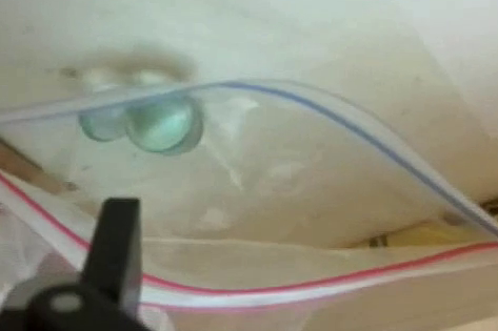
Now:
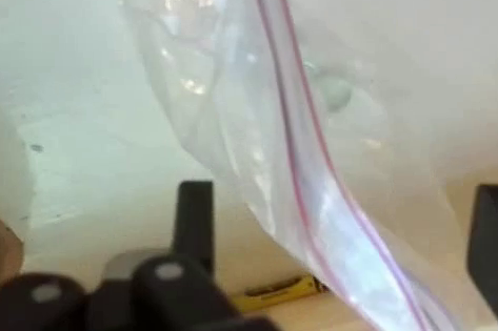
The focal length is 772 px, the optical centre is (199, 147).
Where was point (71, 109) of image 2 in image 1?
[105, 8]
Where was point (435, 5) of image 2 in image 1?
out of view
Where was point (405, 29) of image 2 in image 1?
out of view
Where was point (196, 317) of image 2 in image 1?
on the gripper
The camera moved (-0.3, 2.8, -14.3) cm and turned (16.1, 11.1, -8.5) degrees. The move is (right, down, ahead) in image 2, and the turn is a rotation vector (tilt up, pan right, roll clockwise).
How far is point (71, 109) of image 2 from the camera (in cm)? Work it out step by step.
Same point in image 1: (105, 8)
Lens distortion: small
Without the rotation = (105, 8) rotated by (-16.1, -11.1, 8.5) degrees = (-44, 201)
Parallax in x = -44 - 71 = -115 px
Pixels from centre = -44 - 199 = -243 px
Depth = (focal length × move right - pixels from centre × move ahead) / parallax = (772 × (-0.3) - (-243) × (-14.3)) / (-115) = (-231.6 - 3474.9) / (-115) = -3706.5 / (-115) = 32.2 cm
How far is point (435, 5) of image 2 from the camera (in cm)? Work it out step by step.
Same point in image 1: out of view, so can't triangulate
Depth by eye ≈ 30.0 cm
